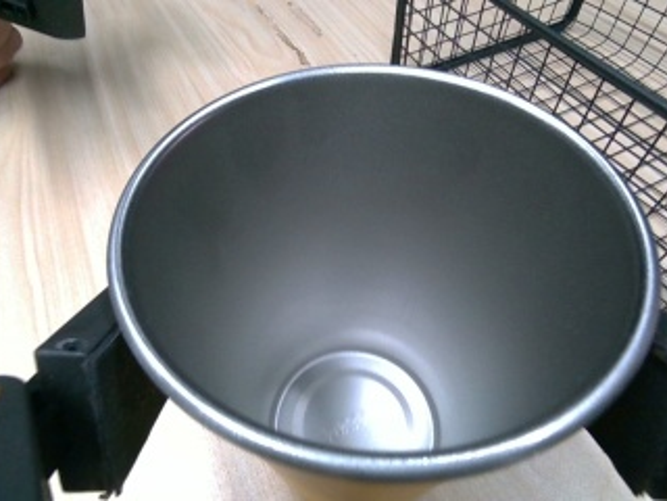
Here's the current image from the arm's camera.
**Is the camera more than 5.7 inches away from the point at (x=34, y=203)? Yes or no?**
Yes.

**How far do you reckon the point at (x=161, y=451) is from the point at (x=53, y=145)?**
Roughly 7.5 inches.

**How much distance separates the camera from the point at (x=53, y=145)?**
Roughly 9.9 inches.

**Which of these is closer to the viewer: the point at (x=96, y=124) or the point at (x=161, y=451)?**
The point at (x=161, y=451).

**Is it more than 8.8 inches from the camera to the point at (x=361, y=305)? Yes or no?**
No.

